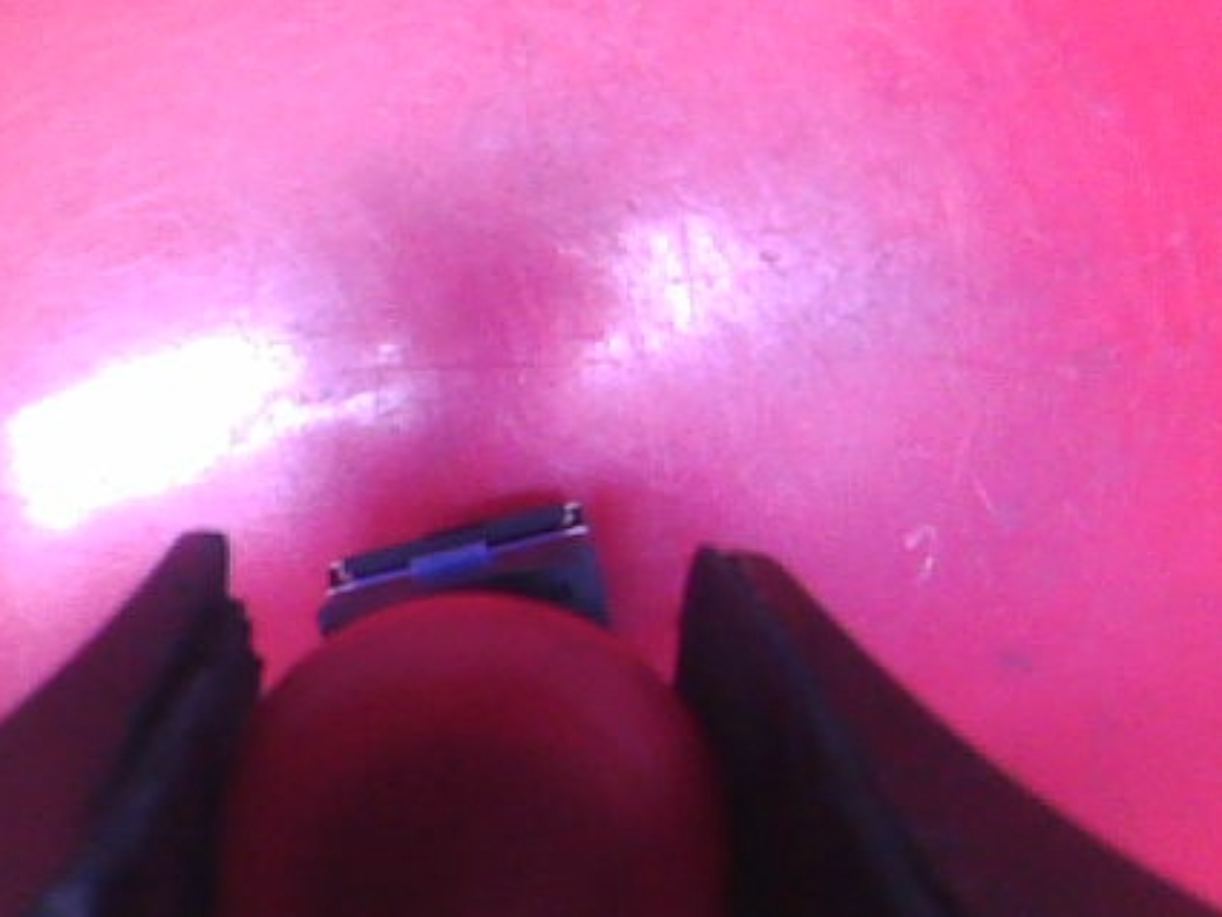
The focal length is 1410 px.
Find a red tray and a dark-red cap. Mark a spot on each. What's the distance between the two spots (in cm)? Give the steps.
Red tray: at (570, 47), depth: about 17.5 cm
Dark-red cap: at (475, 849), depth: about 9.9 cm
Gap across the image: about 7.2 cm
Depth gap = 17.5 - 9.9 = 7.6 cm
Straight-line distance = sqrt(gap across the image^2 + depth gap^2) = sqrt(7.2^2 + 7.6^2) = 10.5 cm
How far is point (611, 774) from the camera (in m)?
0.100
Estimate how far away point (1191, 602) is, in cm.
17.2
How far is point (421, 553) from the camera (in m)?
0.170
